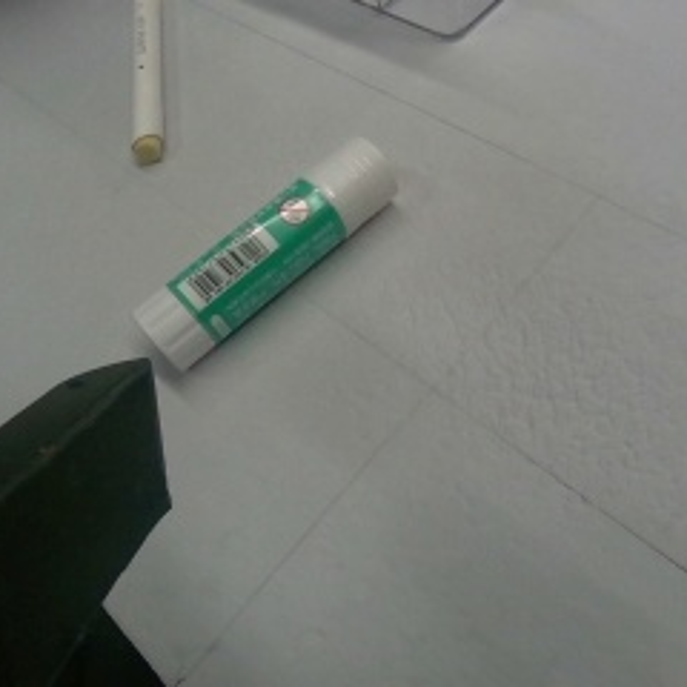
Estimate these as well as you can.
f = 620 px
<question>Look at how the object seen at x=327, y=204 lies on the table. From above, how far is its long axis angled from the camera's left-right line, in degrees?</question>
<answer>41°</answer>
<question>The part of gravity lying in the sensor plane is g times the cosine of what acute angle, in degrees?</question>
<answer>59°</answer>
